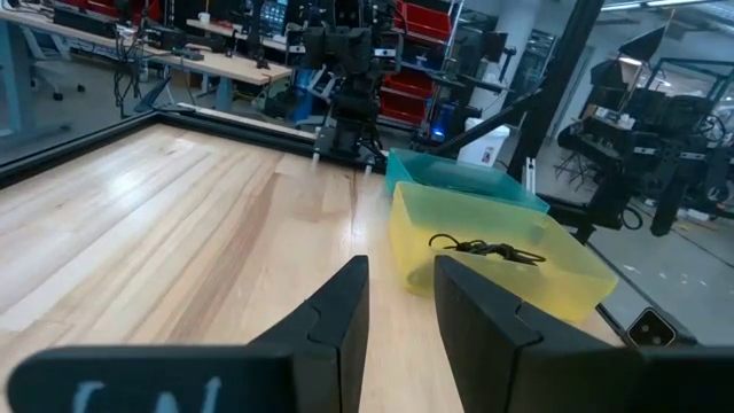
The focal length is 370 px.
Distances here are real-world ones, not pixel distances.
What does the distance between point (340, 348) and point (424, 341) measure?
1.037 feet

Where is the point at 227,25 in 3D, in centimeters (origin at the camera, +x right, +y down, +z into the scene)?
(-189.6, -245.0, 490.2)

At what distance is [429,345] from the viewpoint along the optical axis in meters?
0.349

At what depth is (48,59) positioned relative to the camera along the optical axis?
3.497 m

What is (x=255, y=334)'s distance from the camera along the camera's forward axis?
12.25 inches

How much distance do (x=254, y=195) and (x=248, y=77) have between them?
1629 millimetres

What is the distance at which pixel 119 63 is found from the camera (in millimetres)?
1837

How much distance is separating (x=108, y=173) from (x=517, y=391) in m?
0.578

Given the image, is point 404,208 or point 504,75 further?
point 504,75

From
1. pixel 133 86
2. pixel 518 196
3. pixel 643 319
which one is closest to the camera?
pixel 643 319

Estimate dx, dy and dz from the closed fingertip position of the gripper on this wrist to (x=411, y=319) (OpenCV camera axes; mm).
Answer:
(31, 92, 267)

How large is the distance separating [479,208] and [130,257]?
1.533 ft

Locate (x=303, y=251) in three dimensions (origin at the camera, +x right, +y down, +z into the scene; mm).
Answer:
(-79, 49, 439)

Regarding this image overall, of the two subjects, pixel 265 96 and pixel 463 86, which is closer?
pixel 265 96

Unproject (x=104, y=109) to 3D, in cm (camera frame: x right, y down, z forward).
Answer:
(-232.8, -88.2, 322.5)

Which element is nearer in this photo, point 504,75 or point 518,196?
point 518,196

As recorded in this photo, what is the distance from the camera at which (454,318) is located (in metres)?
0.085

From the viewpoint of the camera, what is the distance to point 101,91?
143.52 inches

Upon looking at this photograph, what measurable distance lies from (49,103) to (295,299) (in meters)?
3.838

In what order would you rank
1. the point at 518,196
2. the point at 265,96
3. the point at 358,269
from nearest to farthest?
the point at 358,269
the point at 518,196
the point at 265,96

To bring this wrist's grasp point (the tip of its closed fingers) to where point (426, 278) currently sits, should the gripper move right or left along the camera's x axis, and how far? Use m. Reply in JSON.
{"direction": "right", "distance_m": 0.053}

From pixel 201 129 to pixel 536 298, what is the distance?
663 millimetres

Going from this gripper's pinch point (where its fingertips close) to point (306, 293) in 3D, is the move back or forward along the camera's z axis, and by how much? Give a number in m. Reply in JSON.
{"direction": "forward", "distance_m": 0.265}

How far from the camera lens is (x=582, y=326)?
1.456 feet

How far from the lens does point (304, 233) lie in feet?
1.569

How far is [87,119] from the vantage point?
293.4 centimetres

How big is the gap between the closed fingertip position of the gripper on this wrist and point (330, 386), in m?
0.057
